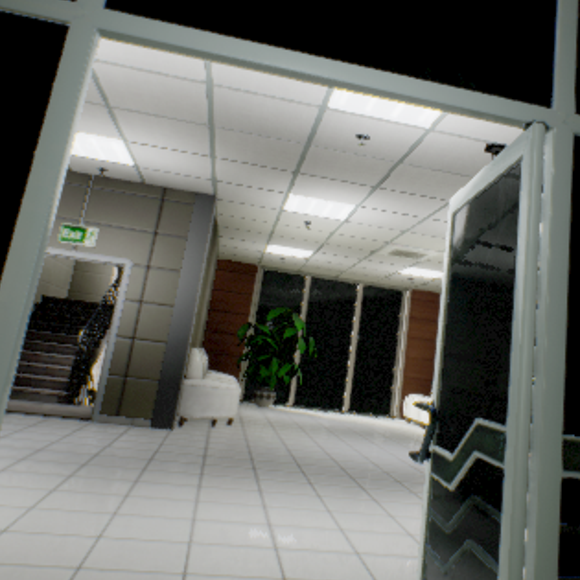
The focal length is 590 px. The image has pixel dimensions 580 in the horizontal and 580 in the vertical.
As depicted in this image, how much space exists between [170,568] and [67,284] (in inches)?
471

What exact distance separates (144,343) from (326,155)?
3.86m

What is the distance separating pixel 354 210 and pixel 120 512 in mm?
5405

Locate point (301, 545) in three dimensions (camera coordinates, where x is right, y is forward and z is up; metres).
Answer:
(0.09, 3.84, -1.54)

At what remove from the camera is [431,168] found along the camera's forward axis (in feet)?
20.3

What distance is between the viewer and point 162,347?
851cm

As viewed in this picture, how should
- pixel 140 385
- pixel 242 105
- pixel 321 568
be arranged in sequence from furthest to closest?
pixel 140 385, pixel 242 105, pixel 321 568

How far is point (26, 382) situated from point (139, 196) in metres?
3.75

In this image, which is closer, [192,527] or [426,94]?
[426,94]

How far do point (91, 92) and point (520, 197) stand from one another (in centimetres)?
482

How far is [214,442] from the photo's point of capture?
767 centimetres

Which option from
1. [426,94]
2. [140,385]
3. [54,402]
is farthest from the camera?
[54,402]

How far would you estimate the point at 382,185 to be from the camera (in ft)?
23.1

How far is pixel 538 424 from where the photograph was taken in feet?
5.99

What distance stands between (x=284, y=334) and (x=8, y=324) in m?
12.0

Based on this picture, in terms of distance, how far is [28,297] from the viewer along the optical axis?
1704mm

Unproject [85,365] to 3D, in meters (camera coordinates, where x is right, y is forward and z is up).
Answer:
(-3.27, 10.33, -1.15)

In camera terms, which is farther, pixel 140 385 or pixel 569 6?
pixel 140 385

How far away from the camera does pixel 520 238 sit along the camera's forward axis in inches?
74.9

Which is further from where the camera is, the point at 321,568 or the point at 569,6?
the point at 321,568

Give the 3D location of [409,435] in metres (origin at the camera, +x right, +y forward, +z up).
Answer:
(2.28, 11.20, -2.65)

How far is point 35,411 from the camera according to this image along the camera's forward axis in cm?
874

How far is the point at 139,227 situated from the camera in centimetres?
862
